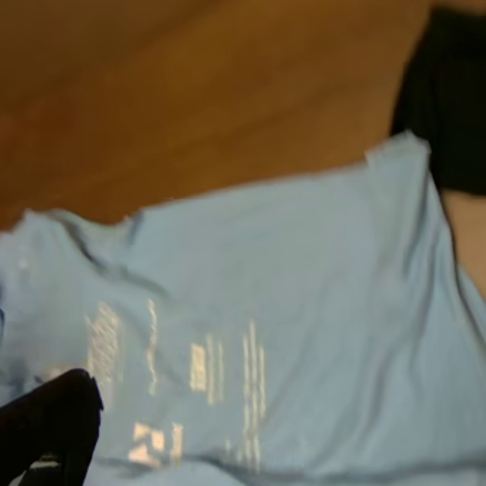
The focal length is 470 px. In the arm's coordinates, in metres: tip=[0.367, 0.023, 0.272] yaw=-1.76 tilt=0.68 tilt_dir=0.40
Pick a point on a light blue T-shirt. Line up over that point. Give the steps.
Light blue T-shirt: at (268, 314)
Going straight down, the gripper lands at: (460, 314)
Gap right in the image ≈ -0.172 m
Gap up in the image ≈ -0.006 m
Image right, in the arm's axes = (cos(yaw), sin(yaw)) = (cos(-1.76), sin(-1.76)) = (-0.188, -0.982)
Image up, in the arm's axes = (-sin(yaw), cos(yaw)) = (0.982, -0.188)
Move = gap right · image right + gap up · image up = -0.172 · (-0.188, -0.982) + (-0.006) · (0.982, -0.188) = (0.026, 0.170) m
Goal = tip + move = (0.367, 0.023) + (0.026, 0.170) = (0.393, 0.193) m
Distance to move = √(0.026² + 0.170²) = 0.172 m
Lined up already (within 0.02 m)? 0.172 ≥ 0.02, so no
